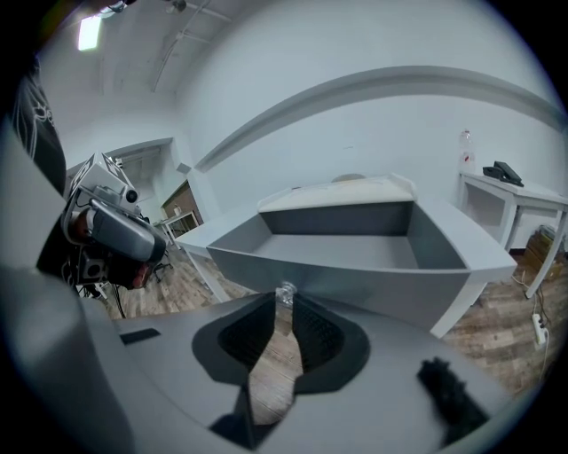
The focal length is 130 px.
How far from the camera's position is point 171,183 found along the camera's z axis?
2632 millimetres

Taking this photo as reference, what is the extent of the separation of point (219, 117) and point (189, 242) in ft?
5.012

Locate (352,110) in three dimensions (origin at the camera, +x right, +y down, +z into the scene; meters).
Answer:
(0.506, -0.867, 0.749)

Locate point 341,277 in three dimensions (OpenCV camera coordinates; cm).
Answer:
(4.1, 3.8, 9.1)

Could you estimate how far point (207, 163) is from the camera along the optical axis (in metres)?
1.754

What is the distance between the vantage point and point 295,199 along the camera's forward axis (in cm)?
23.6

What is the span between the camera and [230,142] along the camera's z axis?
1.372 meters

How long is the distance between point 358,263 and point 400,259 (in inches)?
2.19

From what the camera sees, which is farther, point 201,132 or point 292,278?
point 201,132

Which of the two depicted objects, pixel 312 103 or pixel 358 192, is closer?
pixel 358 192

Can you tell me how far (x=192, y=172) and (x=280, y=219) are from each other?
2.327 metres

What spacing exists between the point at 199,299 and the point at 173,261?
156.8cm

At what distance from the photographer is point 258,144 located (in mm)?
1263

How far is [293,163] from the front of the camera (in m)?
1.178

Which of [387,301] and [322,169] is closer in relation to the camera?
[387,301]

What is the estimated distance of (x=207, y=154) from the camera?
4.966ft

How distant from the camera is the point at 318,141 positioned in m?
0.987

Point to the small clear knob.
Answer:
(285, 295)
